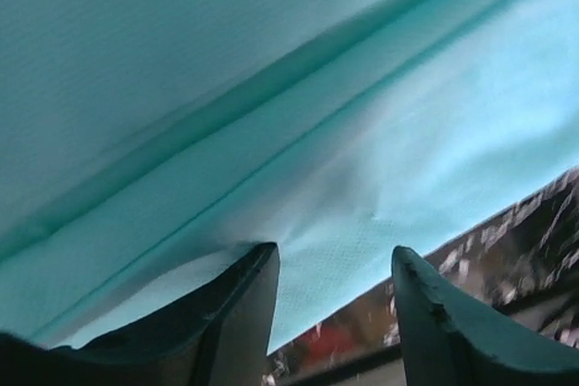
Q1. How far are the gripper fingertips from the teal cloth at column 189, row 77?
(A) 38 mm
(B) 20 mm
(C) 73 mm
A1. (C) 73 mm

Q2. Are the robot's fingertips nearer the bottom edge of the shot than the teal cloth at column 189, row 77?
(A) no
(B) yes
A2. (B) yes

